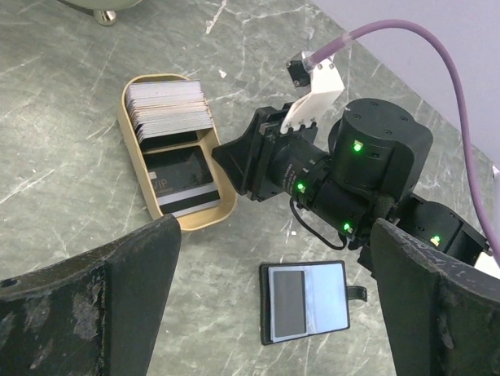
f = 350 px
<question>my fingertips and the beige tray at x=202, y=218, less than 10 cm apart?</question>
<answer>No</answer>
